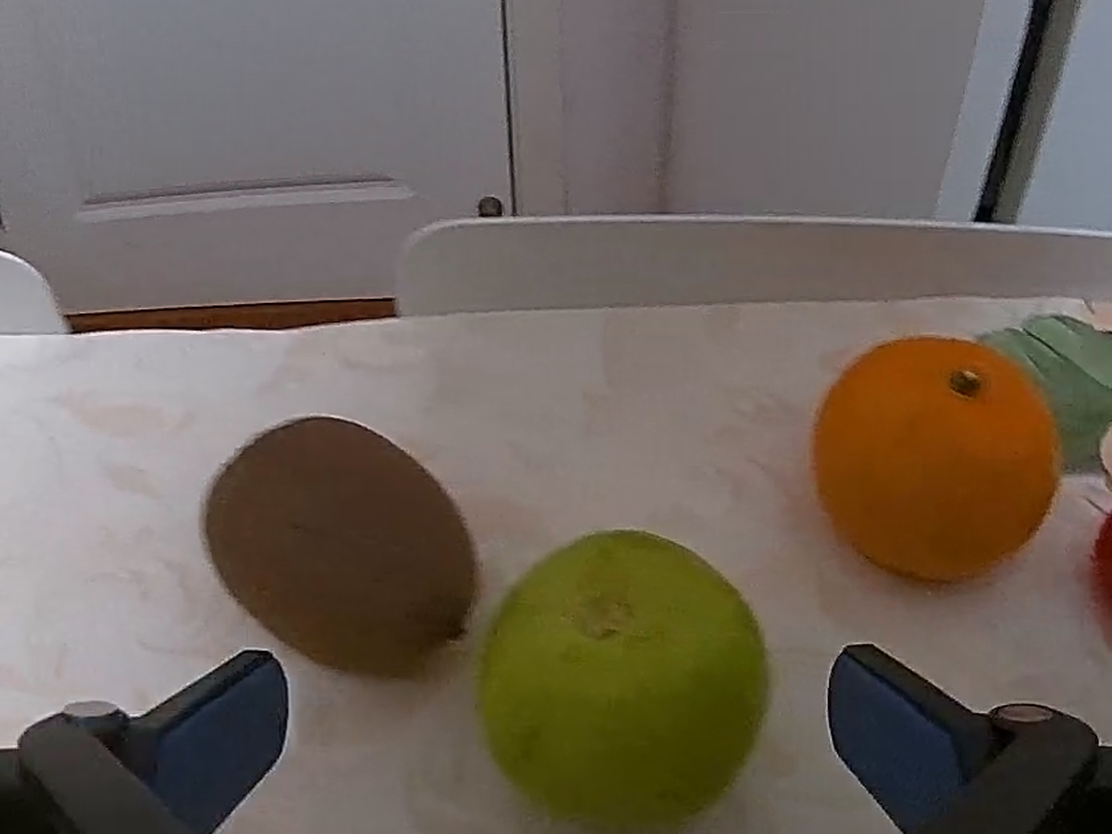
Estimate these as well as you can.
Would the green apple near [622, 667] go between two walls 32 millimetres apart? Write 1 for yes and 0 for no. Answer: 0
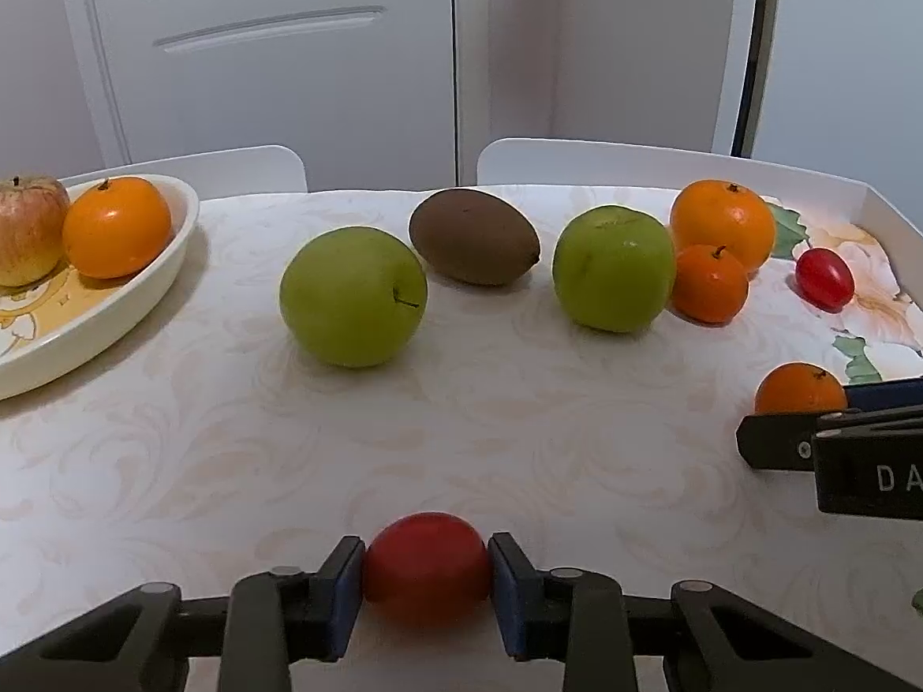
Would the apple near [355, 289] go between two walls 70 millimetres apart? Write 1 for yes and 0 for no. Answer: 1
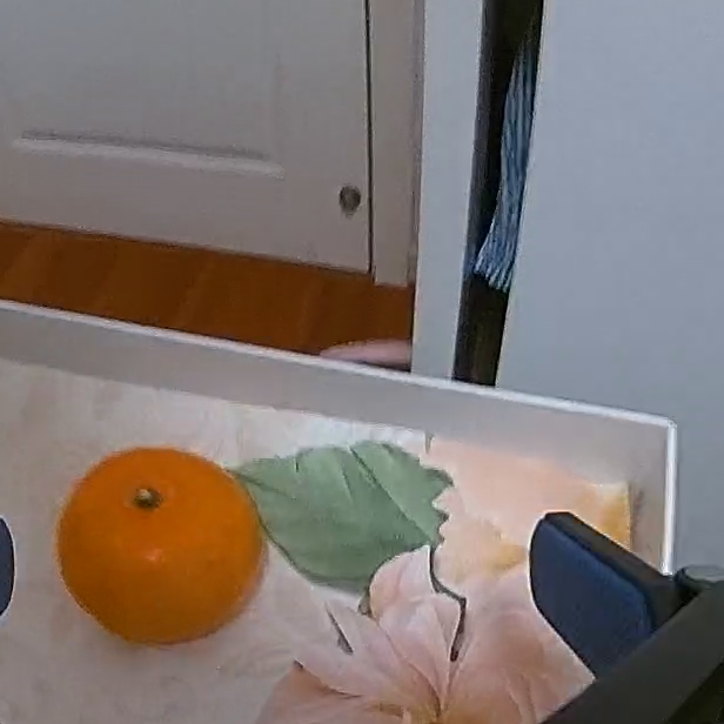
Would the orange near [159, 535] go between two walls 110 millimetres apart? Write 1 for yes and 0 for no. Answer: 1
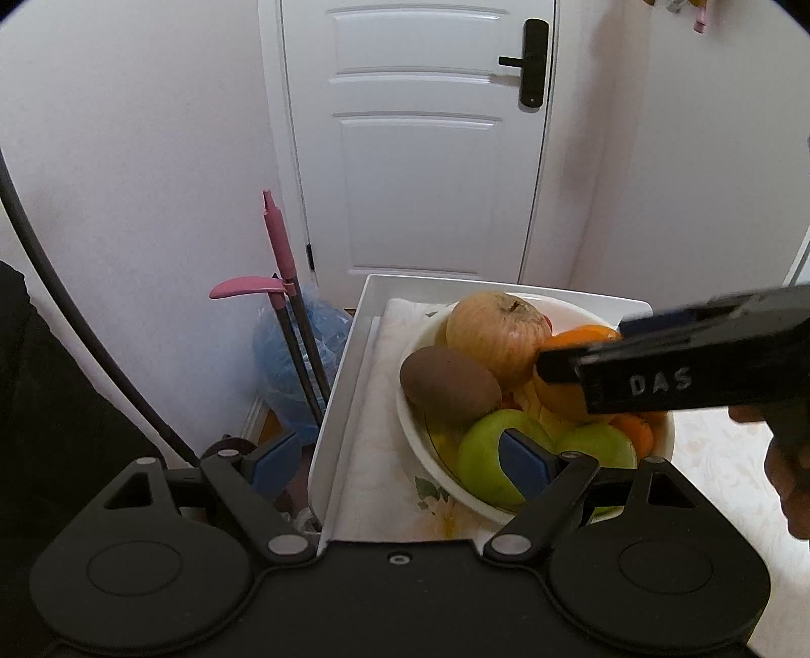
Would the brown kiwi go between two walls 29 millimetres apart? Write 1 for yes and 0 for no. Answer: 0
